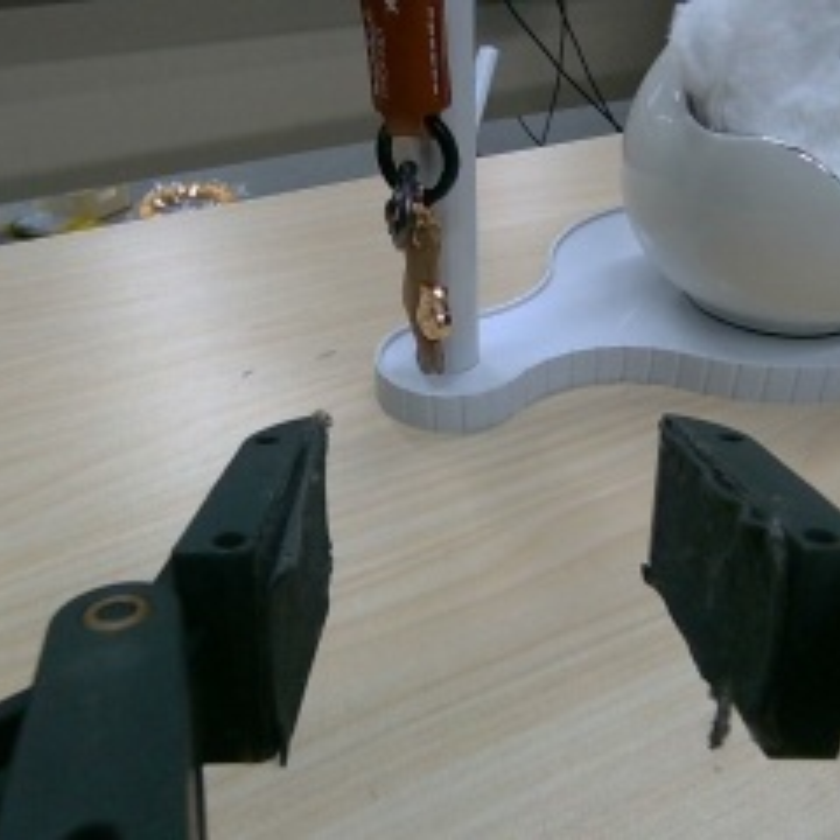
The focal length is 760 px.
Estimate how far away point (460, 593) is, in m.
0.21
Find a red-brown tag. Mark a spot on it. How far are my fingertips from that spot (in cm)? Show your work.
Where the fingertips would meet: pixel (498, 470), depth ~ 11.4 cm
Red-brown tag: pixel (404, 61), depth ~ 20.9 cm
Ahead = object depth - fingertip depth = 20.9 - 11.4 = 9.5 cm
Right of the fingertips ~ -1.8 cm
Down from the fingertips ~ -10.6 cm
Distance = sqrt(ahead**2 + right**2 + down**2) = sqrt(9.5**2 + (-1.8)**2 + (-10.6)**2) = 14.3 cm
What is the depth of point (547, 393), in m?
0.28
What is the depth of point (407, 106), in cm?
21.5
